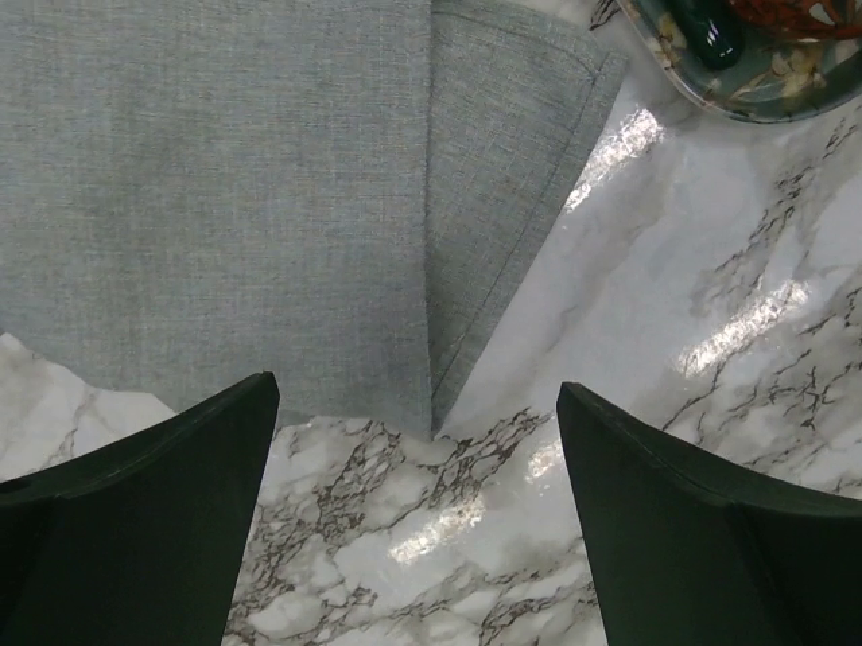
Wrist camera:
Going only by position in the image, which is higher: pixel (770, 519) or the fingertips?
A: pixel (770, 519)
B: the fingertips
B
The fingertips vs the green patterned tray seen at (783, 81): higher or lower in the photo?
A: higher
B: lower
B
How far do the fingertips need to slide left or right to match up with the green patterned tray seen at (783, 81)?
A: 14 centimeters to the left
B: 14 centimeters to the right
B
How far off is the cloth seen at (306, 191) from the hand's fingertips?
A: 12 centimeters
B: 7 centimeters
A
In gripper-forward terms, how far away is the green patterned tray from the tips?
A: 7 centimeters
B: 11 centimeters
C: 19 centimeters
B
